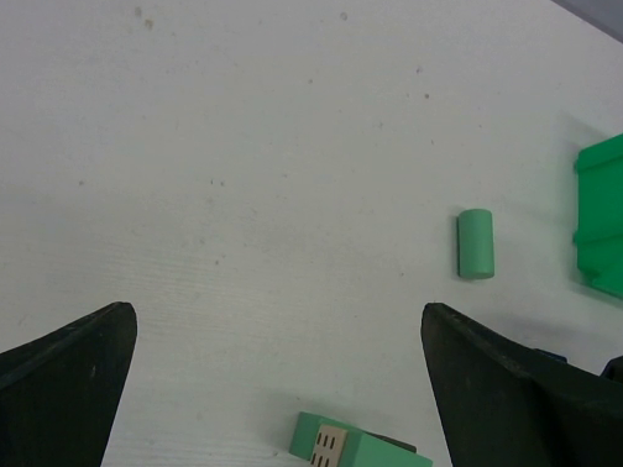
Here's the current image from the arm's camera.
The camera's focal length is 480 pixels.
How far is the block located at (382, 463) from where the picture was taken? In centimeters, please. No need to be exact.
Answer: I'd estimate 28 centimeters.
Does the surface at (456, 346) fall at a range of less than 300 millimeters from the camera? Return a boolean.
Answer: True
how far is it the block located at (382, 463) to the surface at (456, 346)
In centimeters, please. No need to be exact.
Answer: That's roughly 19 centimeters.
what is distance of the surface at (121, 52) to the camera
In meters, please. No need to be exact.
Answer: The surface at (121, 52) sits about 0.34 meters away.
